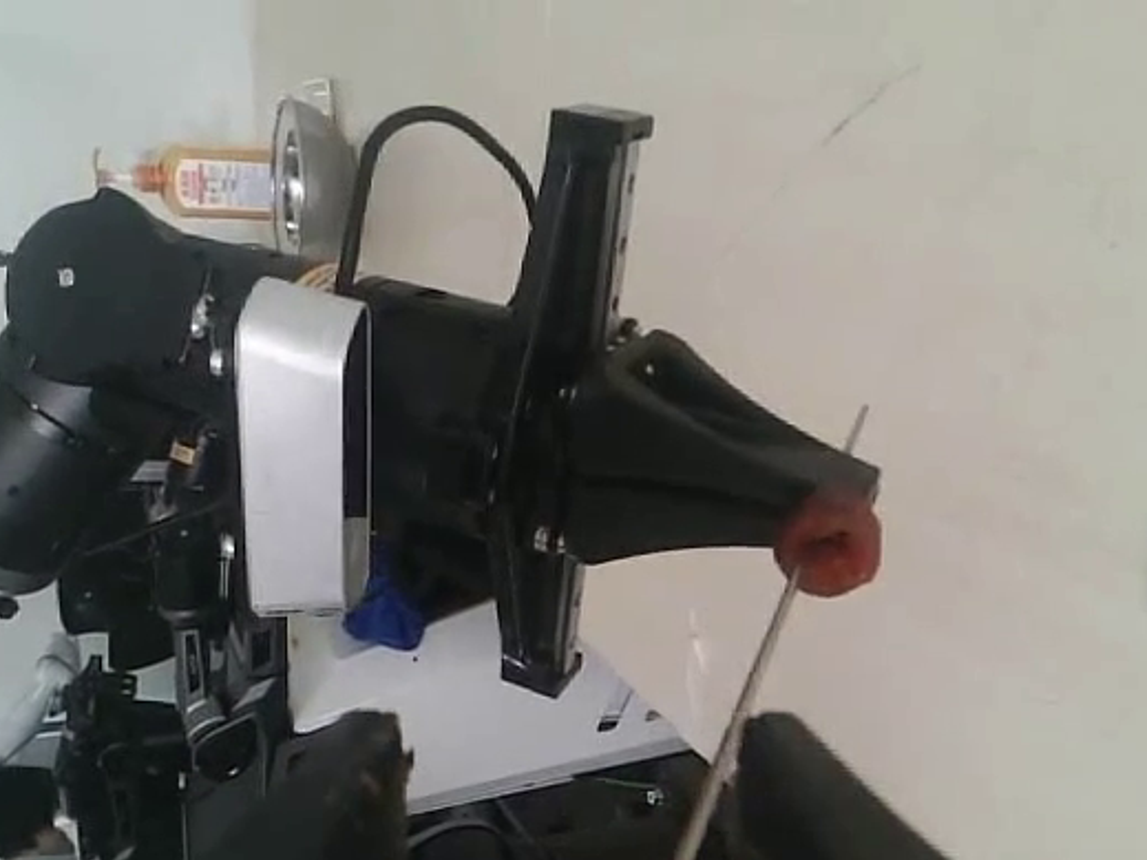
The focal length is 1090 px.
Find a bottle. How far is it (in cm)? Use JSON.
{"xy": [204, 182], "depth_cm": 144.5}
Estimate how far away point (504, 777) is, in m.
1.451
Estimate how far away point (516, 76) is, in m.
0.838
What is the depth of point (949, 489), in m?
0.442
